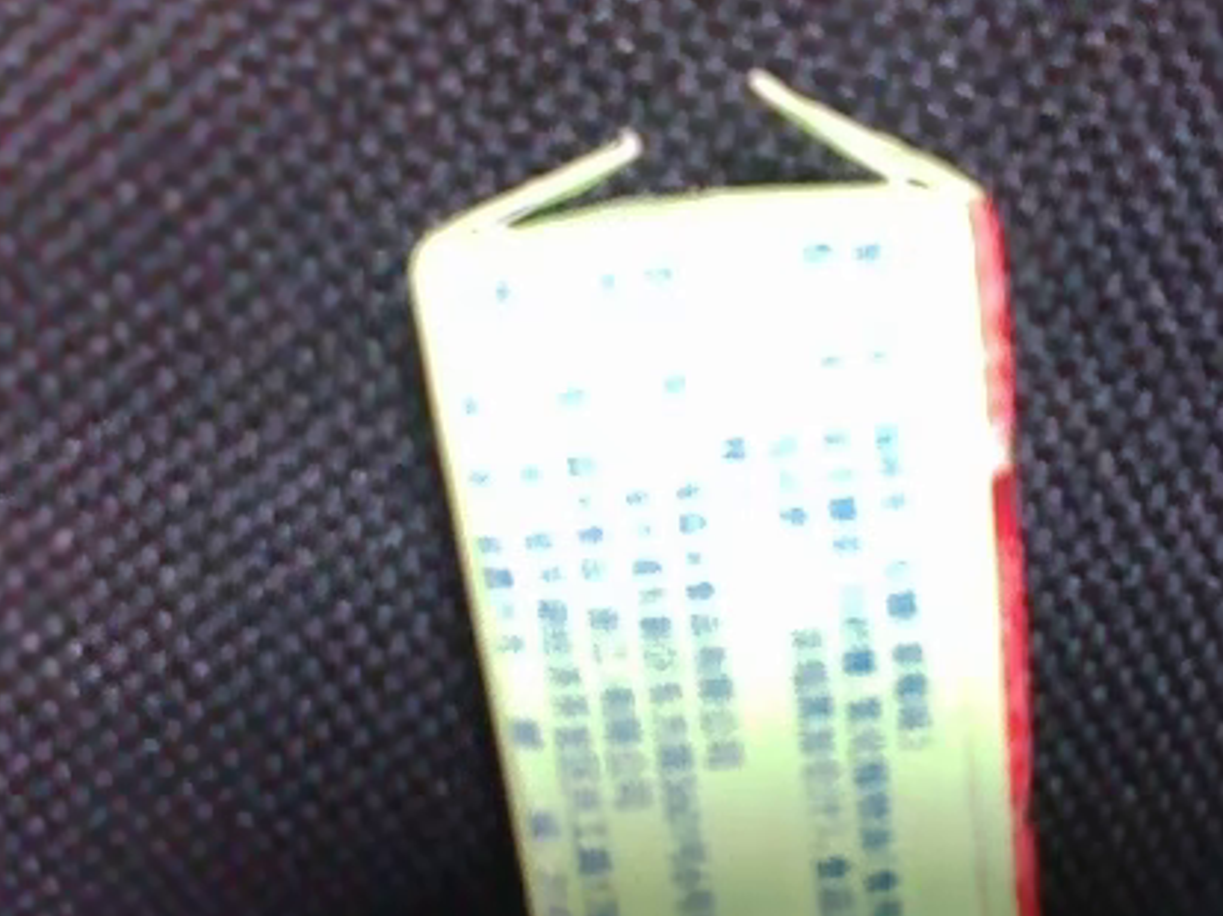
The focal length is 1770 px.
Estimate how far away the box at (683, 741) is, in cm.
9.8
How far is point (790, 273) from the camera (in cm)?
8.8
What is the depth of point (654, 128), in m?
0.102
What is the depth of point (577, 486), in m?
0.092
